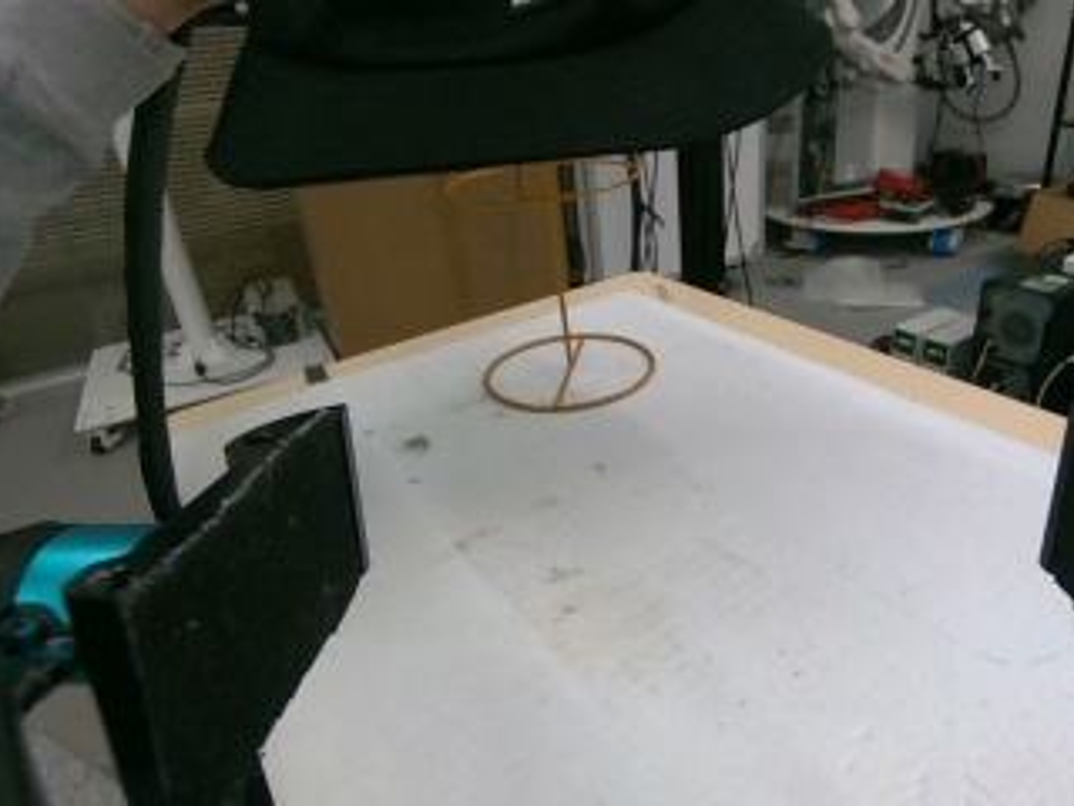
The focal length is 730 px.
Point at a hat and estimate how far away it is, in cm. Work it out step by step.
Position in the image: (384, 88)
Opposite edges: (226, 94), (793, 94)
Size in pixels = 793 - 226 = 567 px
Actual size: about 24.6 cm
Depth = focal length * actual size / size in pixels = 730 * 24.6 / 567 = 31.7 cm
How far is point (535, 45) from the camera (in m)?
0.311
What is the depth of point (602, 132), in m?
0.292
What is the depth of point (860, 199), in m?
3.281
